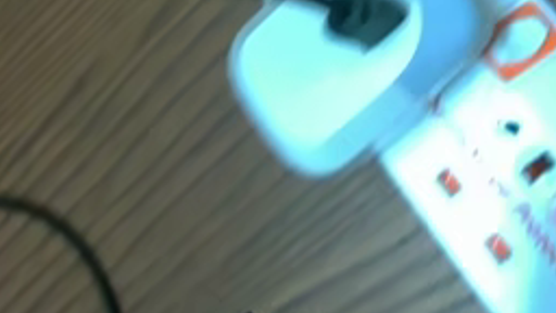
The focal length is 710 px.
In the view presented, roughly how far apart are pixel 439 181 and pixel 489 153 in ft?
0.054

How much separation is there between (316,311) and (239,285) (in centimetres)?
3.1

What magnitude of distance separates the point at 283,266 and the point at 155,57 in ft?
0.310

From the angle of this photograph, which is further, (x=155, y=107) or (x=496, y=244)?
(x=155, y=107)

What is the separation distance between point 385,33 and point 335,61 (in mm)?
16

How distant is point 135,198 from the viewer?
28.1cm

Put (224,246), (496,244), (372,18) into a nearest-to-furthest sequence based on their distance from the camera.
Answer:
(372,18), (496,244), (224,246)

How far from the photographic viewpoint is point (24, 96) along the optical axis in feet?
0.998

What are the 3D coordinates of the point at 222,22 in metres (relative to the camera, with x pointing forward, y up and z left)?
(0.262, 0.050, 0.021)

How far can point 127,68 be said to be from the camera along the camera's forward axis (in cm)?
28.1

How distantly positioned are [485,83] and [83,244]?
17.5 cm

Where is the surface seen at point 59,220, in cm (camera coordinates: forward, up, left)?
(29.6, -2.6, 9.0)

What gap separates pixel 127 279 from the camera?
283 millimetres

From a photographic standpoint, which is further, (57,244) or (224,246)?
(57,244)

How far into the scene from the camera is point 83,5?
289 millimetres

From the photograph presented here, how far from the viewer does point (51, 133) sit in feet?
0.978

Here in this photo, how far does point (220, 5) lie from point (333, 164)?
0.097 metres

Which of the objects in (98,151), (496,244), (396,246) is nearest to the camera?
(496,244)

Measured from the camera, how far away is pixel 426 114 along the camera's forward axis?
0.203 meters

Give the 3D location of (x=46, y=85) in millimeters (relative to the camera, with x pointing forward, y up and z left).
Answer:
(299, 30, 98)

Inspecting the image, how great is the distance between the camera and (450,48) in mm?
175

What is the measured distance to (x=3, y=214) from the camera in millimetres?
311

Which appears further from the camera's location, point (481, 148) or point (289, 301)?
point (289, 301)
